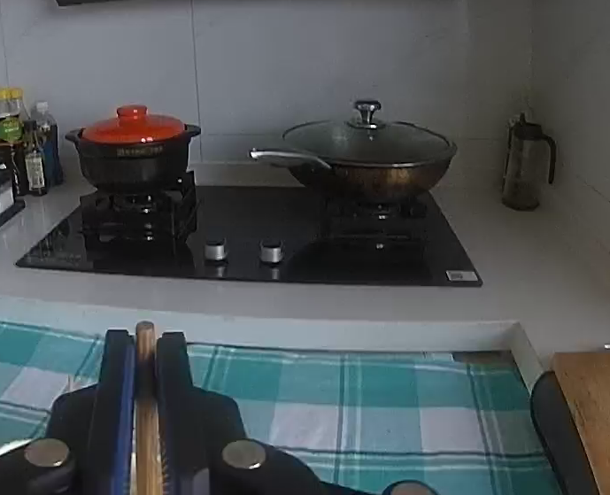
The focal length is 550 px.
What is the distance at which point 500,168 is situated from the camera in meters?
1.237

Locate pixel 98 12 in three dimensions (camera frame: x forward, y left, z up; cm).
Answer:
(109.7, 45.1, 54.1)

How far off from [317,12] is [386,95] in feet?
0.772

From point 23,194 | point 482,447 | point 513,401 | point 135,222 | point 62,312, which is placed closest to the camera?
point 482,447

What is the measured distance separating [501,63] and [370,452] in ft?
3.039

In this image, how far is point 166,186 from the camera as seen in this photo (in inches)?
37.80

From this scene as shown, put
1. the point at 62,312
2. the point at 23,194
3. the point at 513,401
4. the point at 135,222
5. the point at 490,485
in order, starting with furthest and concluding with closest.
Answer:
the point at 23,194
the point at 135,222
the point at 62,312
the point at 513,401
the point at 490,485

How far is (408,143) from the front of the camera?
897mm

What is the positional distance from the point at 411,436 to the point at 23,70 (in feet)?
3.799

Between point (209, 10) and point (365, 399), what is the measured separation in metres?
0.877

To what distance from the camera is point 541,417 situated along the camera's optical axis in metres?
0.584

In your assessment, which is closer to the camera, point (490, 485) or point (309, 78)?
point (490, 485)

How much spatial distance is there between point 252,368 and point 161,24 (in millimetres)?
812

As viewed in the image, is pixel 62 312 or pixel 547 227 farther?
pixel 547 227

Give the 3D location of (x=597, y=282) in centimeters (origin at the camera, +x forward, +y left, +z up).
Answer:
(82.3, -50.1, -6.6)

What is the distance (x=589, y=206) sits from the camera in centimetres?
91.7

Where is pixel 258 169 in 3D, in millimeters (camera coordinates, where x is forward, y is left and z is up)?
(1237, 104, 177)

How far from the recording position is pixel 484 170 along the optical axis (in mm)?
1241

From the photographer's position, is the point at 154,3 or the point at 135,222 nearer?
the point at 135,222

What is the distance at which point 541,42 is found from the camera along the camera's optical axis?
1.072m

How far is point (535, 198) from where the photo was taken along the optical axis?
1.121m

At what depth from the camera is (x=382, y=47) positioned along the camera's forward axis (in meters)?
1.141

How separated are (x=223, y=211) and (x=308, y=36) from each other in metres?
0.430
